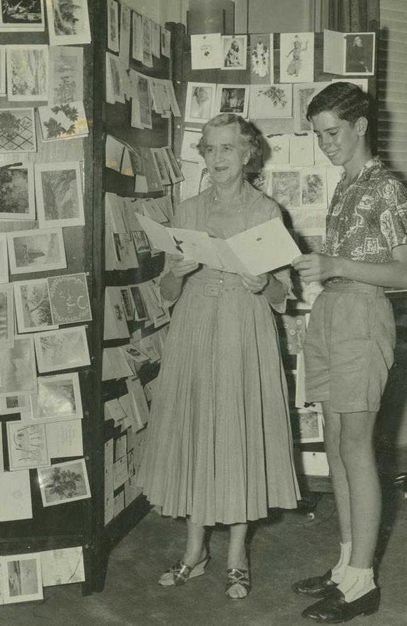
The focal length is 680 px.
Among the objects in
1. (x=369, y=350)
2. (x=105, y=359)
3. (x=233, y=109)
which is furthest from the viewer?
(x=233, y=109)

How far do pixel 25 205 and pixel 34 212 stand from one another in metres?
0.03

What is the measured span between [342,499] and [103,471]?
2.78 feet

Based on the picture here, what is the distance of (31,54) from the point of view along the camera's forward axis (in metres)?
2.17

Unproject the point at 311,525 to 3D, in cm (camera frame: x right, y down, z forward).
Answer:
(48, 94, 303)

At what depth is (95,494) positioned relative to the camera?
7.82ft

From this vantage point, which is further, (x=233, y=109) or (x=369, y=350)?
(x=233, y=109)

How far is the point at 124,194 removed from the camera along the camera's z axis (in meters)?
2.62

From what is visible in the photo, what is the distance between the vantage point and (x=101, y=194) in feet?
7.50

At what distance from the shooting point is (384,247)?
2.08 meters

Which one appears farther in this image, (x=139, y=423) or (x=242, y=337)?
(x=139, y=423)

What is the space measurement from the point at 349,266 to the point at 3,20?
52.1 inches

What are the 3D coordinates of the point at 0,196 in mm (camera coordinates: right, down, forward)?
(-650, -372, 2184)

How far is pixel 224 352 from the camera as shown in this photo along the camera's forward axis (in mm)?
2330

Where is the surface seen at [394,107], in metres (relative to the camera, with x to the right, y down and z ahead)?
(1.06, -1.14, 3.79)

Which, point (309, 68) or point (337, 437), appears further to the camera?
point (309, 68)

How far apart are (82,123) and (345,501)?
154 centimetres

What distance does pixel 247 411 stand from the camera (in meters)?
2.37

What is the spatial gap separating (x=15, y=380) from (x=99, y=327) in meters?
0.33

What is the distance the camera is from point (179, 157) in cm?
307

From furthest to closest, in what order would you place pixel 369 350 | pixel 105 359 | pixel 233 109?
pixel 233 109 > pixel 105 359 > pixel 369 350

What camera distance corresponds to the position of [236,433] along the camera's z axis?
2.32 meters

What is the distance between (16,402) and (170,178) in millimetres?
1249
